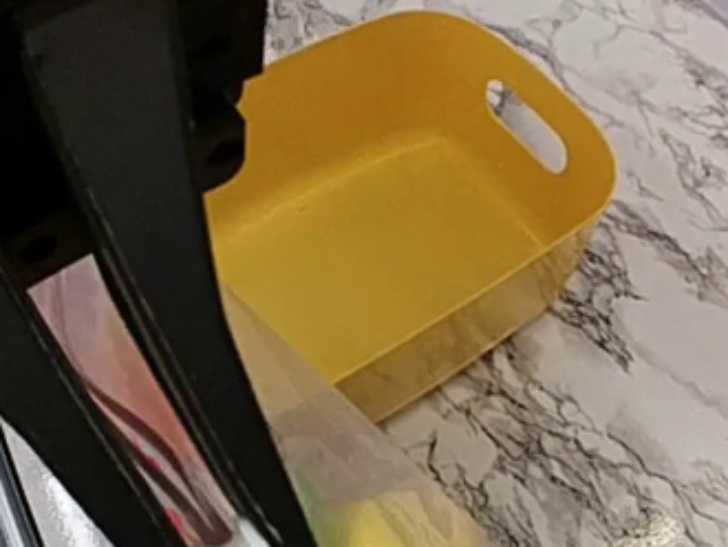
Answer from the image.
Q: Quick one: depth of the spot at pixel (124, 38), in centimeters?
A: Roughly 8.7 centimeters.
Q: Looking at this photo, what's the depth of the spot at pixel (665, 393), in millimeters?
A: I'd say 457 millimeters.
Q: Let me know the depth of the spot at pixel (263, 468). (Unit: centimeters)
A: The spot at pixel (263, 468) sits about 8.9 centimeters away.
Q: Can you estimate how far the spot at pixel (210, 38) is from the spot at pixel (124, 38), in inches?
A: Straight line: 1.6 inches.
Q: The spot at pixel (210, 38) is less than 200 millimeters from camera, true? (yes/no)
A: Yes.
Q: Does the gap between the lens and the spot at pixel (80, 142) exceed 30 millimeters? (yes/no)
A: Yes.
